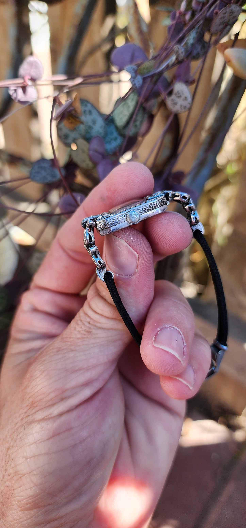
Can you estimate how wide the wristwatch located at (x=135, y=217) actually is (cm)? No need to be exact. 4 centimeters
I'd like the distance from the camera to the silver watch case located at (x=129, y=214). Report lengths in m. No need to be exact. 0.14 meters
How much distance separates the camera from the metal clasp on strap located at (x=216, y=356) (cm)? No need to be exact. 17 centimeters
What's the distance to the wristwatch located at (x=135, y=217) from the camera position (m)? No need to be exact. 0.14 meters
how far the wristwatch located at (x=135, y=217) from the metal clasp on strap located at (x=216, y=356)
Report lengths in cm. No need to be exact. 8 centimeters
